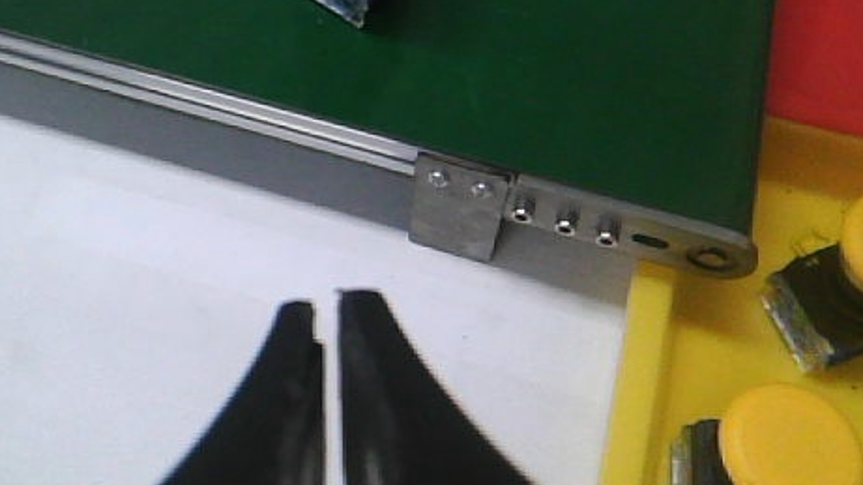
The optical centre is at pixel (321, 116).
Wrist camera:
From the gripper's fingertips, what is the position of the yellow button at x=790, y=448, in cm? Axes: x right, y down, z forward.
(12.5, 5.8, 13.7)
